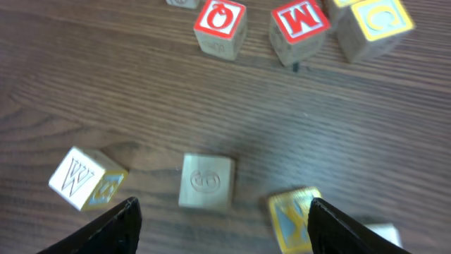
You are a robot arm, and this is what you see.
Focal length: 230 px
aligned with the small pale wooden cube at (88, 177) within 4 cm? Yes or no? no
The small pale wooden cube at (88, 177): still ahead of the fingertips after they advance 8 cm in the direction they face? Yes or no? no
